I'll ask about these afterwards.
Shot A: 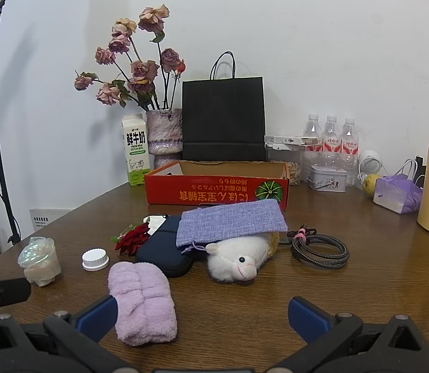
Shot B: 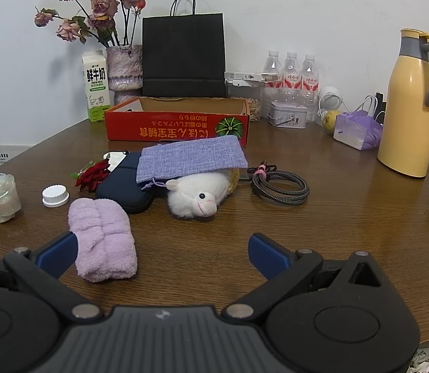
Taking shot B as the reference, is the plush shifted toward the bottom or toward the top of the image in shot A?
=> toward the bottom
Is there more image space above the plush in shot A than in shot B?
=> yes
